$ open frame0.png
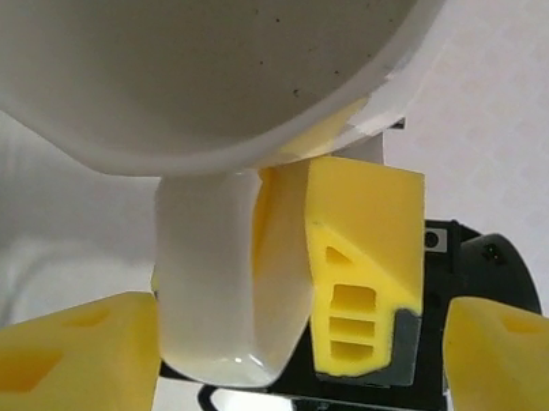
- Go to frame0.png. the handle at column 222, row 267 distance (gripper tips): 2.2 cm
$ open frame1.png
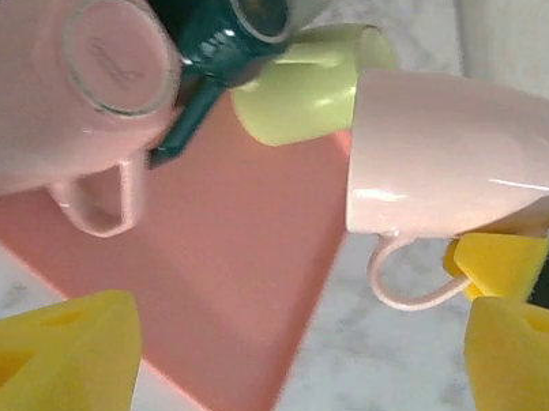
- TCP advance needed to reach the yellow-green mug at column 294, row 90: 27.0 cm
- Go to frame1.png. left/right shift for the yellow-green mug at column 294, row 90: Left: 0.9 cm
